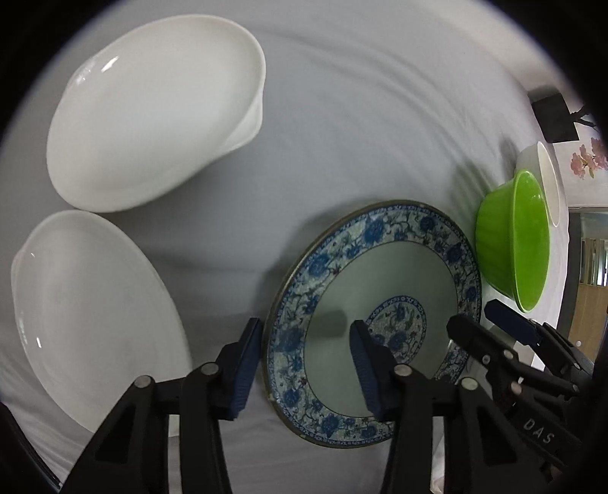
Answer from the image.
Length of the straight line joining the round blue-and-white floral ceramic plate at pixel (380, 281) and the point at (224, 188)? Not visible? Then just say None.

about 10.5 cm

